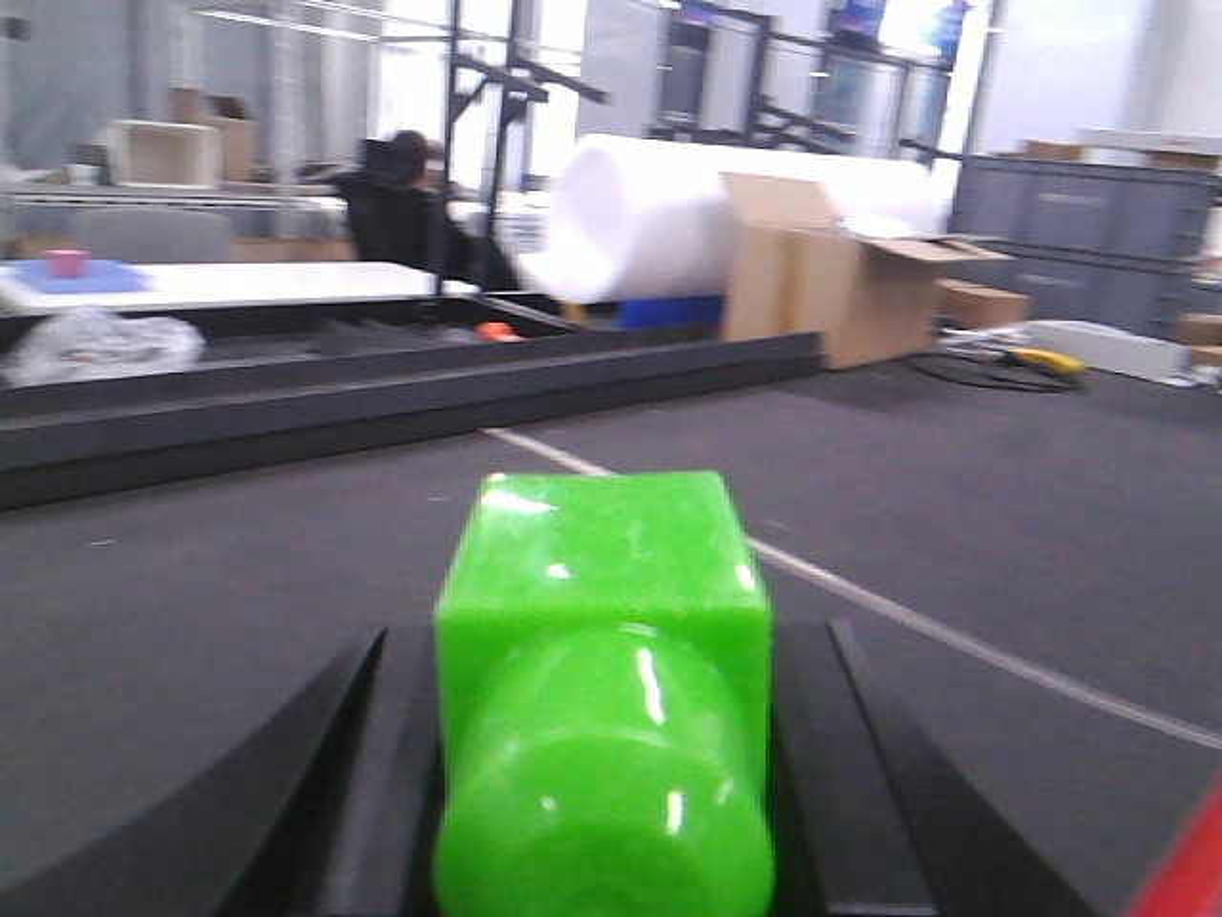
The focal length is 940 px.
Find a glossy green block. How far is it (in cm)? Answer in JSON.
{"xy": [604, 616], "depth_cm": 10.4}
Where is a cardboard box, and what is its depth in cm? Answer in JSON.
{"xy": [804, 276], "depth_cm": 179.8}
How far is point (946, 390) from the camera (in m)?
1.66
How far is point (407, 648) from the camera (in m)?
0.12
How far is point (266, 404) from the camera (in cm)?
108.9
